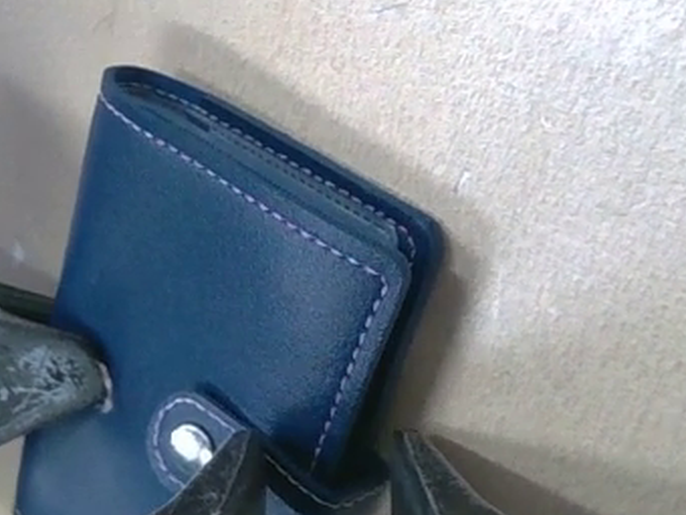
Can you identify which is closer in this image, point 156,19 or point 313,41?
point 313,41

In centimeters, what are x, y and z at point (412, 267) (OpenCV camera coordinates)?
(1.1, 0.2, 13.6)

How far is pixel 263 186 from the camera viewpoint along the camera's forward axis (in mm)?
141

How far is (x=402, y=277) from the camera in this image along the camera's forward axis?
134mm

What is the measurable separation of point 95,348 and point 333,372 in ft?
0.198

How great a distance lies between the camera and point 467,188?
0.445 feet

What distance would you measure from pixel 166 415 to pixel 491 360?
6.5 cm

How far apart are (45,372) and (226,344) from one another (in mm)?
45

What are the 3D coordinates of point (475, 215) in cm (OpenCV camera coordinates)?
(2.0, -0.6, 13.5)

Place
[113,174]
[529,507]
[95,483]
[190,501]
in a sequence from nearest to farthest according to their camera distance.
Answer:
[190,501] → [529,507] → [113,174] → [95,483]

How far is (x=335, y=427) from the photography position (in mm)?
144

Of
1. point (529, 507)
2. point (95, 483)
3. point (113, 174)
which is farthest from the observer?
point (95, 483)

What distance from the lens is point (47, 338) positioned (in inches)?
6.78

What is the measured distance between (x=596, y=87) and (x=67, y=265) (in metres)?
0.109

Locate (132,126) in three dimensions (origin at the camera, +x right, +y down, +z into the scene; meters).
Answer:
(-0.037, -0.022, 0.156)

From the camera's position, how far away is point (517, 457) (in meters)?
0.136

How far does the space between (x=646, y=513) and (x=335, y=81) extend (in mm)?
84

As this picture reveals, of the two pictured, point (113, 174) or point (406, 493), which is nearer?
point (406, 493)

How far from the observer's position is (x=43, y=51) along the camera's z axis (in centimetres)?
20.6

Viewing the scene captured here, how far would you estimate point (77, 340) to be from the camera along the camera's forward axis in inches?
6.86

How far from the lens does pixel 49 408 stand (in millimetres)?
175

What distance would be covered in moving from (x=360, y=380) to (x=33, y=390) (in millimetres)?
74

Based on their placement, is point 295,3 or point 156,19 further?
point 156,19
